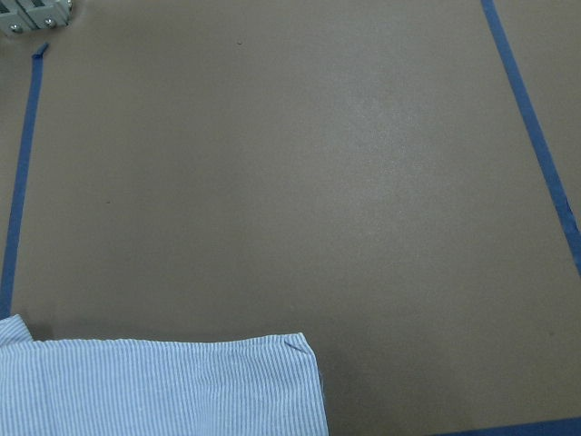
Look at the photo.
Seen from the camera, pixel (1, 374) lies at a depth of 11 inches.
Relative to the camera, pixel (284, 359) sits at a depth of 10 inches.
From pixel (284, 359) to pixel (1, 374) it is 7 inches.
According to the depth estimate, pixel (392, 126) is 13 inches from the camera.
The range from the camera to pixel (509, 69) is 13 inches.
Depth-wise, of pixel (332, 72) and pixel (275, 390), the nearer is pixel (275, 390).
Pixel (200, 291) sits 11 inches from the camera.
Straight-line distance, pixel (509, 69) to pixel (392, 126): 4 inches.
